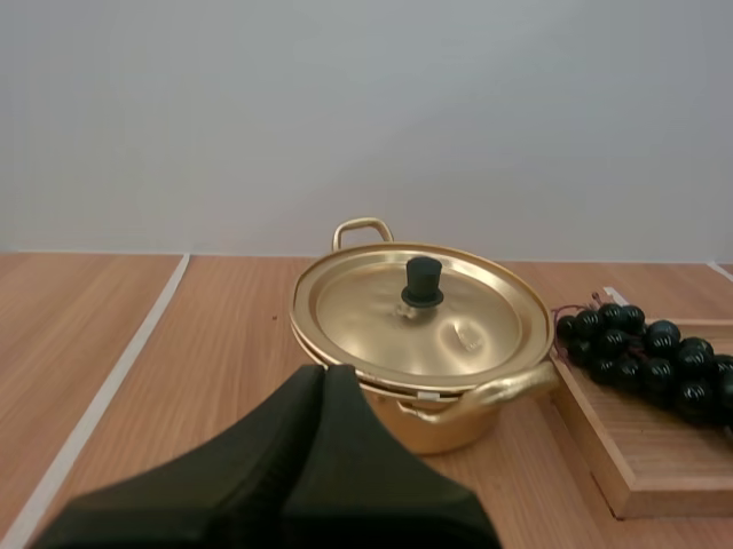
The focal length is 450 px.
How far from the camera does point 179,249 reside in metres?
0.481

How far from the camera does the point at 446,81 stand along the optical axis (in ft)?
1.350

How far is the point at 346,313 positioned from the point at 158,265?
273 millimetres

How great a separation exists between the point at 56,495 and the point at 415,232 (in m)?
0.370

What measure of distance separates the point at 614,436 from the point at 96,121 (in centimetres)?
49.6

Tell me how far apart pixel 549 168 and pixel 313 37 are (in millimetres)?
265

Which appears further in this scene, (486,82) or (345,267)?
(486,82)

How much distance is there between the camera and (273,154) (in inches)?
17.16

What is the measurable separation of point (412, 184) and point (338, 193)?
0.254 feet

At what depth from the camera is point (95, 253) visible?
0.474m

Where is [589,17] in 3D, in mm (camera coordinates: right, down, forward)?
(191, -227, 391)

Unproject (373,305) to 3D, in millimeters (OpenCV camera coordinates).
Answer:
(0, 21, 283)

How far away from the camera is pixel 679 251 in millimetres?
524

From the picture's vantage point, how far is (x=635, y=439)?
0.283 m

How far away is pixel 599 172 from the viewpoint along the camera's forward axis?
46.8cm

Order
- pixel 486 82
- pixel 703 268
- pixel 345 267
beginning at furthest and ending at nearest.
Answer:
pixel 703 268
pixel 486 82
pixel 345 267

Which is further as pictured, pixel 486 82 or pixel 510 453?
pixel 486 82

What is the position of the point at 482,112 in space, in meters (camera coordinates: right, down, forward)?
(0.104, -0.155, 0.428)

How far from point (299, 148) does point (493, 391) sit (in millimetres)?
316

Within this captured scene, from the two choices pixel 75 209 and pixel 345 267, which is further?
pixel 75 209

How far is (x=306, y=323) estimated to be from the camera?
0.874 feet

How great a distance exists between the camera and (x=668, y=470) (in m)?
0.263

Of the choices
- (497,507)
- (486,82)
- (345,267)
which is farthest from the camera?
(486,82)
